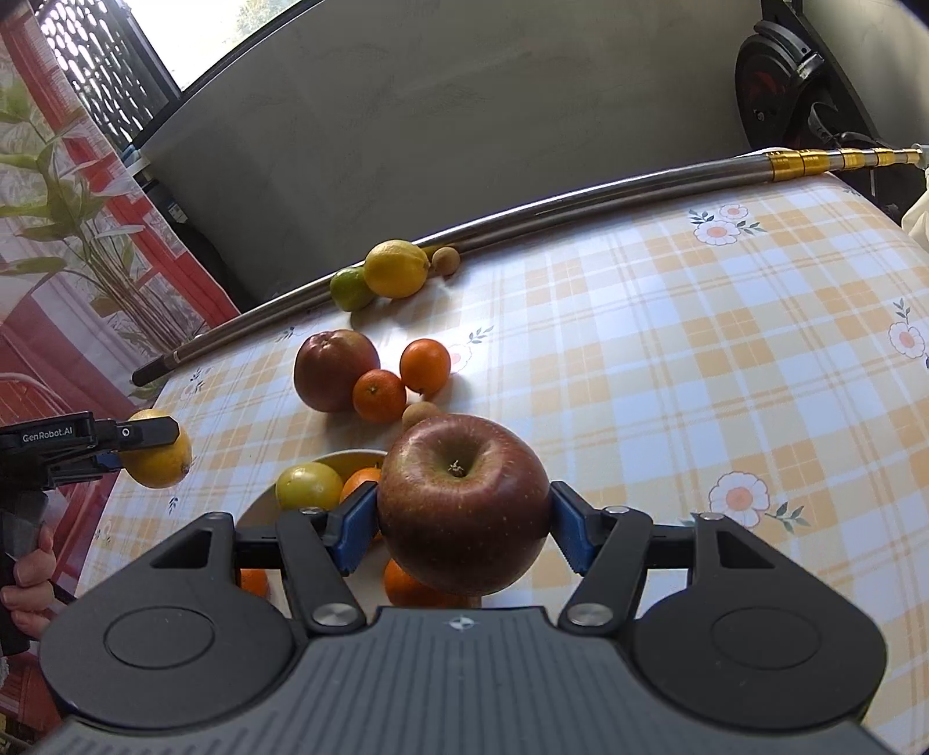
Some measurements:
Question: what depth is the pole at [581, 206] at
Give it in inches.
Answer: 14.6

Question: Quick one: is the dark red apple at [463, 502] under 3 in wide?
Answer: yes

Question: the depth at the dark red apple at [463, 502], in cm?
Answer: 11.2

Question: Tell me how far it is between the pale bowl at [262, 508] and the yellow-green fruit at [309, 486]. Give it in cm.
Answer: 6.6

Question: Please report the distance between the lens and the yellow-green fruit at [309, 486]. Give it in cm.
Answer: 23.5

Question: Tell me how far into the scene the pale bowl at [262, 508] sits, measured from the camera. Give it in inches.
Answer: 10.6

